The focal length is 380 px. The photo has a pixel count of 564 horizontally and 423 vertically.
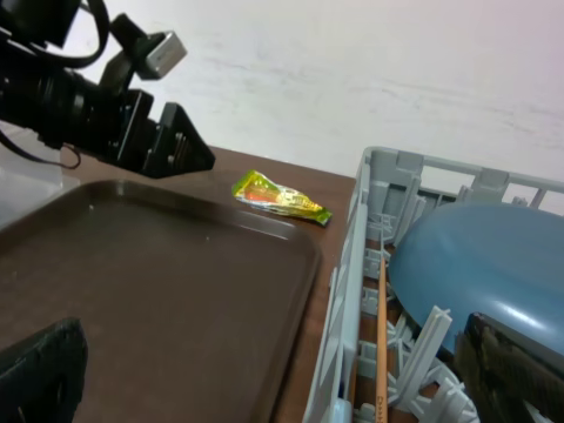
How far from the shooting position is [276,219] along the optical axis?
478 millimetres

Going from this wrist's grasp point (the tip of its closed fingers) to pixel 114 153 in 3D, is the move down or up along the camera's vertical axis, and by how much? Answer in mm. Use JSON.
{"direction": "up", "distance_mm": 84}

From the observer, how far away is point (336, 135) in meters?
0.60

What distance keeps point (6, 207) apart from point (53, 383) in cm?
41.8

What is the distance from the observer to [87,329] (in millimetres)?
292

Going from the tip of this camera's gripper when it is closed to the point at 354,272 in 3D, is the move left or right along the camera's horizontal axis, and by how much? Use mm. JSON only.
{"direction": "right", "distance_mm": 49}

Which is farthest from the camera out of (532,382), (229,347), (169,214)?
(169,214)

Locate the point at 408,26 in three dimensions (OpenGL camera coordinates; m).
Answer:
(0.169, 0.248, -0.515)

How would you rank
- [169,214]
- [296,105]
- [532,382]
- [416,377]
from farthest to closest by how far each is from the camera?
[296,105]
[169,214]
[416,377]
[532,382]

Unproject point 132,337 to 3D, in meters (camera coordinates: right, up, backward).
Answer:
(-0.117, -0.098, -0.292)

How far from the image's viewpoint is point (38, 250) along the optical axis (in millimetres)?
361

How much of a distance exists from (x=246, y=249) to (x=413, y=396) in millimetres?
214

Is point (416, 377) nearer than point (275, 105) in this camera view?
Yes

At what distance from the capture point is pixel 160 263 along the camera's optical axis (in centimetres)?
37.2

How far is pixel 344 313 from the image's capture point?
207 millimetres

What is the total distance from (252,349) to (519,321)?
18.5 centimetres

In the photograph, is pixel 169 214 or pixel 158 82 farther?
pixel 158 82

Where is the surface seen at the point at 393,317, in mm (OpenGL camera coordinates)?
(95, -91, -330)

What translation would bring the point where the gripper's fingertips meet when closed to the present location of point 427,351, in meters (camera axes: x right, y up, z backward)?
(0.095, -0.054, -0.149)

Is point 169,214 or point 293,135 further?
point 293,135

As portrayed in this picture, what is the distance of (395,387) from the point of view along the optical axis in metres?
0.27

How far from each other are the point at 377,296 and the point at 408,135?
1.025 ft

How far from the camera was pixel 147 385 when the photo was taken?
0.26m

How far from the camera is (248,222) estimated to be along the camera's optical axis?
1.473 feet

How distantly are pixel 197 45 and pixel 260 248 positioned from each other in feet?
1.19

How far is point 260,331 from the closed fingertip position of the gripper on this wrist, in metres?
0.23

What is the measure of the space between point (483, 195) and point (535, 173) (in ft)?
0.60
